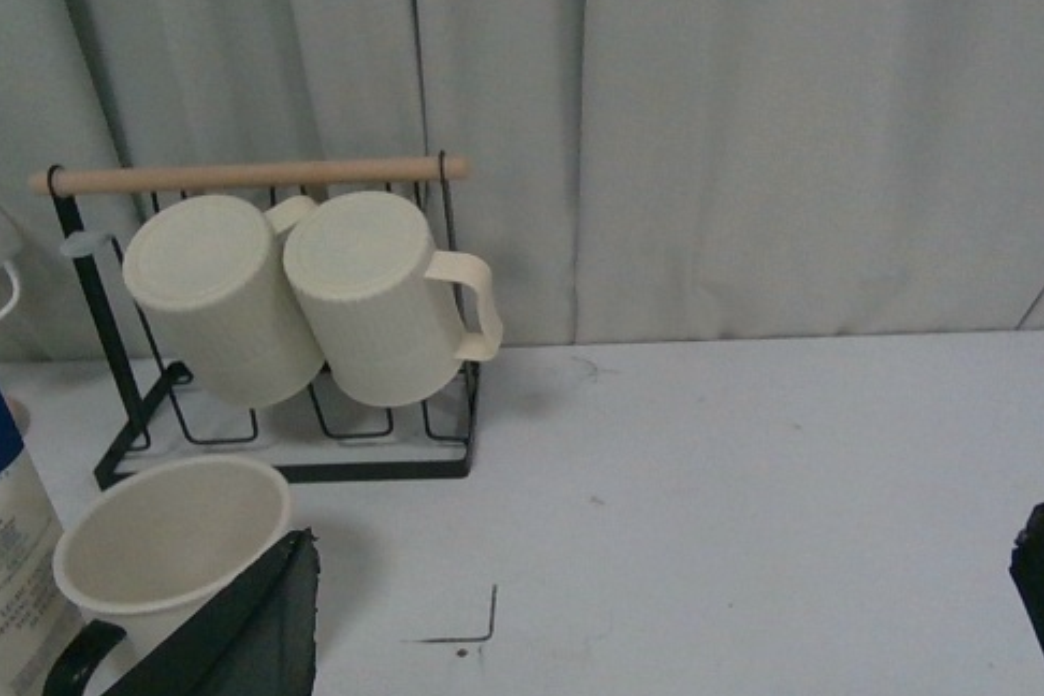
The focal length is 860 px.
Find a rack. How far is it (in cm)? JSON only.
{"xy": [374, 445], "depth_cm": 52.7}
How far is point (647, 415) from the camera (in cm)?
56.0
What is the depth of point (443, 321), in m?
0.450
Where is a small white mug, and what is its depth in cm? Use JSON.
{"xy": [203, 263], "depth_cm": 41.6}
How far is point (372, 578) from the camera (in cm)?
44.3
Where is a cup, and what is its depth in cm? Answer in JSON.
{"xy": [370, 273], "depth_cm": 41.4}
